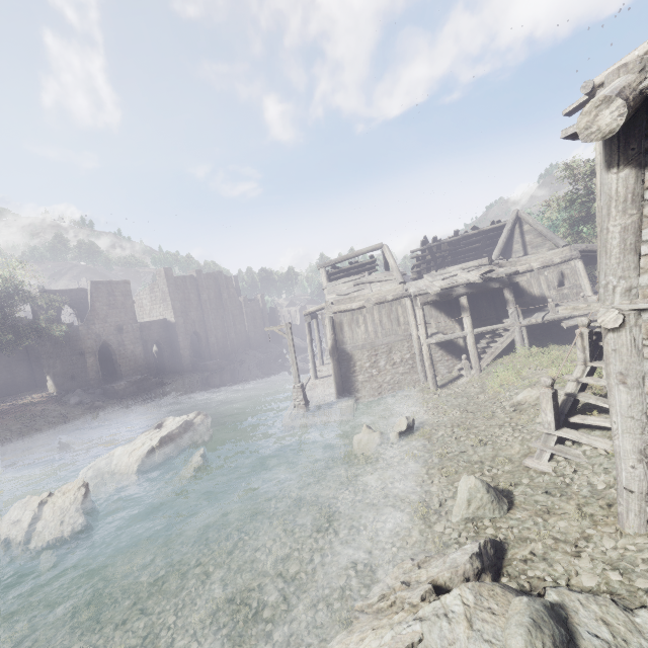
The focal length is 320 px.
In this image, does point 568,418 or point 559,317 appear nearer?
point 568,418

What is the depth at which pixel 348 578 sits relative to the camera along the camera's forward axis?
6.60 metres

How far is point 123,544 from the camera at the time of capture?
10.2m

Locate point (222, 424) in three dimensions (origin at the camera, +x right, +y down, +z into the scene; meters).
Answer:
(-6.66, 6.59, 21.20)

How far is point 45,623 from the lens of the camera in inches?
300

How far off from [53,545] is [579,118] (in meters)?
16.2

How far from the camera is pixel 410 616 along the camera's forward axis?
15.1 feet

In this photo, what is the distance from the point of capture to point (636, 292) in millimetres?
4805

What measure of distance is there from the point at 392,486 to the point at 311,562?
313cm

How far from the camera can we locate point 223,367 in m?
42.7

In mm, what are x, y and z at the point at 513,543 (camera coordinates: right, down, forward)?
(3486, 4025, 5949)

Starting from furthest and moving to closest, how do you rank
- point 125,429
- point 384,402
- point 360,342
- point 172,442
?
point 125,429
point 360,342
point 384,402
point 172,442

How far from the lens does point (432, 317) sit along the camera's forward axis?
19.1 m

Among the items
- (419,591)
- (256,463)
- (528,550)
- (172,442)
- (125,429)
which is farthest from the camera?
(125,429)

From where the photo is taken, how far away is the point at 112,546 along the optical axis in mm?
10172

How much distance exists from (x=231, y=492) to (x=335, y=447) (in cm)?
443

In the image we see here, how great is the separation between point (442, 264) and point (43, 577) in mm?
26695

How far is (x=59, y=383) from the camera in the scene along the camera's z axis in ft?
99.8

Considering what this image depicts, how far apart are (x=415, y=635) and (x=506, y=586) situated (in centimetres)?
160

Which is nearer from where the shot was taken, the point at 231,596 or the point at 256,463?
the point at 231,596

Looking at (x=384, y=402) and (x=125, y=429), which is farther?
(x=125, y=429)

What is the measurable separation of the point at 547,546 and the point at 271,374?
33.9m

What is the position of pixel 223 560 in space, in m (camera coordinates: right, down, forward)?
(-2.59, 6.09, 8.34)
